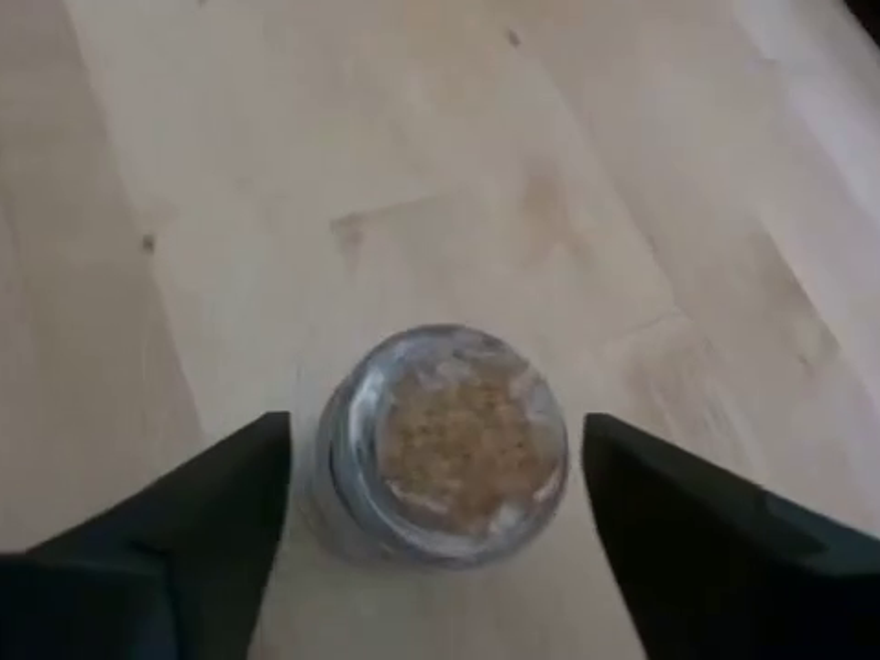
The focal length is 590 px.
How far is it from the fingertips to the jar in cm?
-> 0.4 centimetres.
